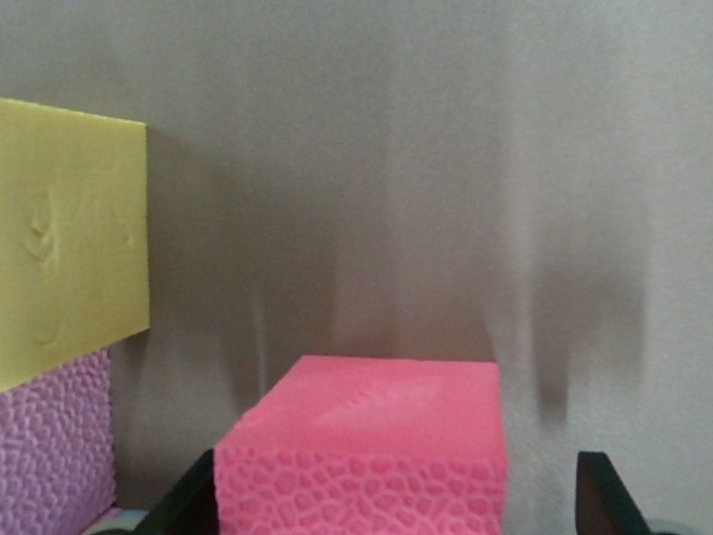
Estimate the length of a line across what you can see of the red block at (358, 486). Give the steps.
Physical size ≈ 5.8 cm
Edges: (216, 486), (505, 486)
Apparent size = 505 - 216 = 289 px
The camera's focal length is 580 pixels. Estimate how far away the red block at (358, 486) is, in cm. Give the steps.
Distance = focal length * physical size / apparent size = 580 * 5.8 / 289 = 11.6 cm
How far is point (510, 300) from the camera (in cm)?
16.8
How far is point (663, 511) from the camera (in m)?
0.175
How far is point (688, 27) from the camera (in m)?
0.155
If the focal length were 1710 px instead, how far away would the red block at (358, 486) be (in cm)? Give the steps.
Distance = focal length * physical size / apparent size = 1710 * 5.8 / 289 = 34.3 cm
